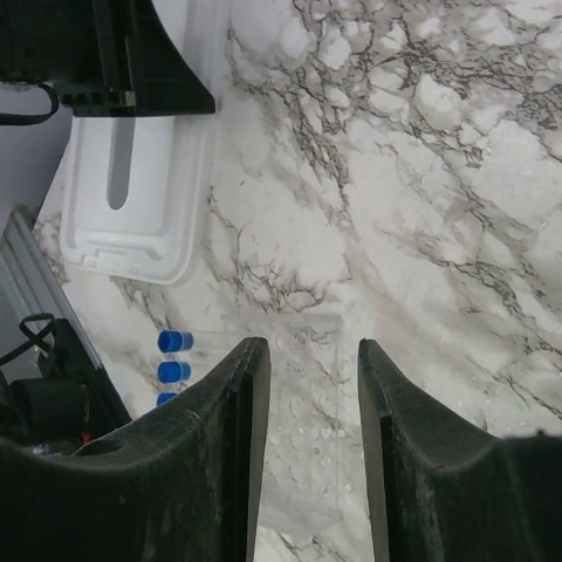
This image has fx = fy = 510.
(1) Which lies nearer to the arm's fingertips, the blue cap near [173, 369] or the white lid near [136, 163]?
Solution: The blue cap.
